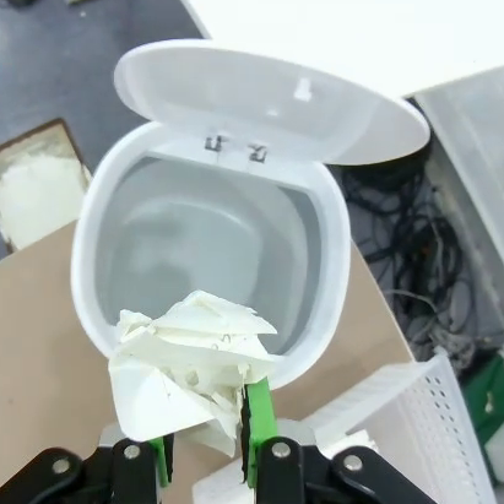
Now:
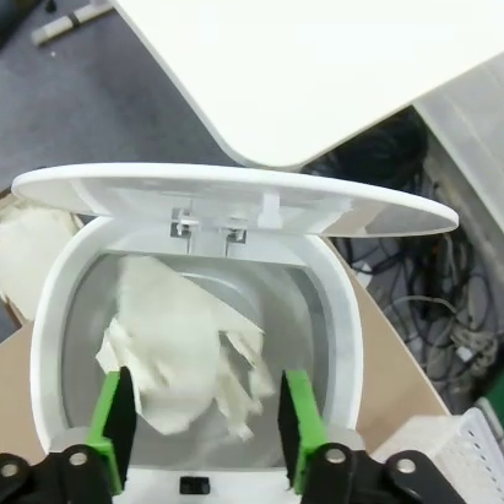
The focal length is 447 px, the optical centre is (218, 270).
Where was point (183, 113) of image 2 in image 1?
hidden
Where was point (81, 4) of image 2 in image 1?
out of view
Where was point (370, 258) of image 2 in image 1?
[363, 247]
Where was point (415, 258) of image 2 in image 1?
[405, 254]
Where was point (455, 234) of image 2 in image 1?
[446, 237]
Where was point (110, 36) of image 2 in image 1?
[141, 5]
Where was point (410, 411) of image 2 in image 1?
[383, 360]
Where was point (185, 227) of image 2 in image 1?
[218, 140]
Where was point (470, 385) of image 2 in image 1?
hidden
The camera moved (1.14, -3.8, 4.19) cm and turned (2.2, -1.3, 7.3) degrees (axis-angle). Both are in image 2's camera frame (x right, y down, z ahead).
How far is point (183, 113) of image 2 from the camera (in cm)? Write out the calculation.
Same point in image 1: hidden, so can't triangulate
Depth ≈ 130.5 cm
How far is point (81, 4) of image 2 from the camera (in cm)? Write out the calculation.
Same point in image 1: out of view, so can't triangulate
Depth ≈ 133.7 cm
